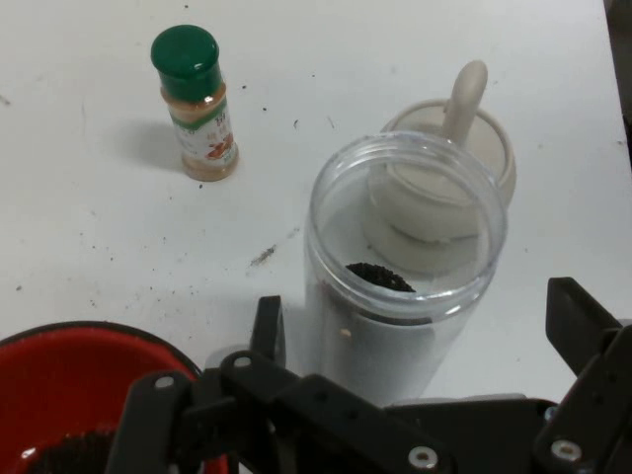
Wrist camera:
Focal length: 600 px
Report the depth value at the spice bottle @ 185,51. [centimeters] That's 32.1 cm.
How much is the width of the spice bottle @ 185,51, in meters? Close to 0.033 m.
